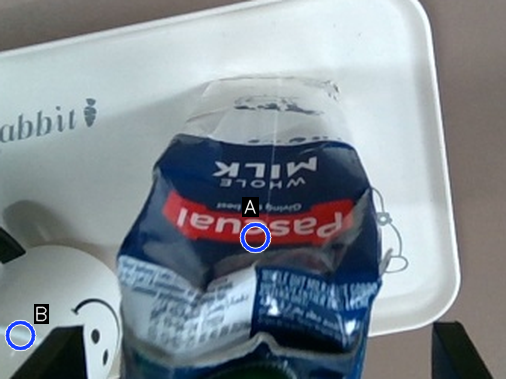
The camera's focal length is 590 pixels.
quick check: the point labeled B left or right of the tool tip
left
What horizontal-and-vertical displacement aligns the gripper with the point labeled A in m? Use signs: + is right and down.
(-0.001, -0.028)
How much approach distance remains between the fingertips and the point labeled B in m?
0.108
